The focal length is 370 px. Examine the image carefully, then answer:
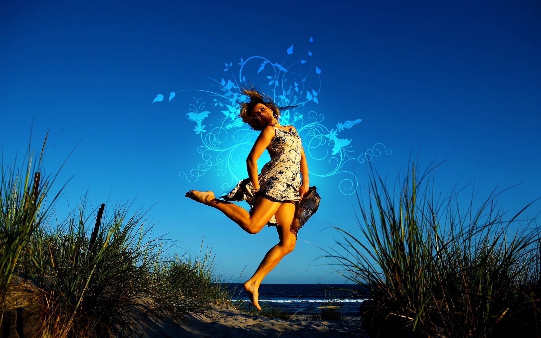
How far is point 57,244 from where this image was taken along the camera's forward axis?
3.13 metres

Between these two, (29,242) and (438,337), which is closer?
(438,337)

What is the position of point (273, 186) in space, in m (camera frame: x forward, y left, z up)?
(3.76, -0.03, -0.17)

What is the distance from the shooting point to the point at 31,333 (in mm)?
2059

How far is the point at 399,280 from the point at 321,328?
89.6 inches

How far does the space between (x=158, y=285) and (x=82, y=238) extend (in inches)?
54.0

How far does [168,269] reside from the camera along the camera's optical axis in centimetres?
599

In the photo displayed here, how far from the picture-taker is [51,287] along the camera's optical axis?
7.90ft

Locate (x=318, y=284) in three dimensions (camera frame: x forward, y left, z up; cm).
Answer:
(297, -39, -93)

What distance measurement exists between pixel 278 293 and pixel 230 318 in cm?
3001

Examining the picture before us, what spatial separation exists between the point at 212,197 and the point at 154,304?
1.20 m

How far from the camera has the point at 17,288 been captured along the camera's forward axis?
2086 mm

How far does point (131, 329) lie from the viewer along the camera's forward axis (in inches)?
109

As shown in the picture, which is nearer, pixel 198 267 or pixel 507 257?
pixel 507 257

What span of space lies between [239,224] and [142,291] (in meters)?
1.08

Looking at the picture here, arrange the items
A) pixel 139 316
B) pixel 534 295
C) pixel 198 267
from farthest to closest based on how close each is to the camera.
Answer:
pixel 198 267
pixel 139 316
pixel 534 295

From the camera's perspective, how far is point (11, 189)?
251cm

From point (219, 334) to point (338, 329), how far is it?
121 centimetres

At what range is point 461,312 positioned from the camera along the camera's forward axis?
1893 mm

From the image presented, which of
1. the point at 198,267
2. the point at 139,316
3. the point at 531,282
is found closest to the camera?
the point at 531,282

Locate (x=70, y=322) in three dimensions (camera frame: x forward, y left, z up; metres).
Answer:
(2.23, 1.22, -0.93)

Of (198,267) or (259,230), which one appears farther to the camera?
(198,267)

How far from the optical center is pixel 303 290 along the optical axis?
4247 cm
